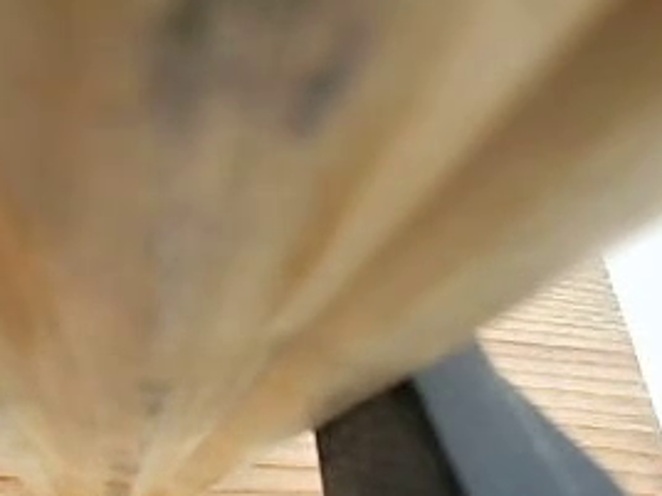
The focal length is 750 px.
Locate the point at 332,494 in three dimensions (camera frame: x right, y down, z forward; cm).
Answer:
(0.0, 2.7, 8.6)

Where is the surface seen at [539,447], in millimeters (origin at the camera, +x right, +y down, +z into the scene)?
(17, 16, 68)

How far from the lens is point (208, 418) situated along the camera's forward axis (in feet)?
0.232

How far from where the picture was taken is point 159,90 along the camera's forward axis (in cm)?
3.7

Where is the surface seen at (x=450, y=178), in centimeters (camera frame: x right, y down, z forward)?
(0.7, -0.4, 4.8)

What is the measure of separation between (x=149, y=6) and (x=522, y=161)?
2.5 centimetres

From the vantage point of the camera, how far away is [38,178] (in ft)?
0.135

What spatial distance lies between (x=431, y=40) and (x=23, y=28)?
0.020 metres

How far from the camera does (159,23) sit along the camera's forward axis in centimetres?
3.4

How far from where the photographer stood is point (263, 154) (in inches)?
1.66

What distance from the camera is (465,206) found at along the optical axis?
0.050m

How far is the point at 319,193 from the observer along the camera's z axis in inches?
1.81

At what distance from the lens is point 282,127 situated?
4.1cm

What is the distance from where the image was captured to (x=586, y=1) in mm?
40
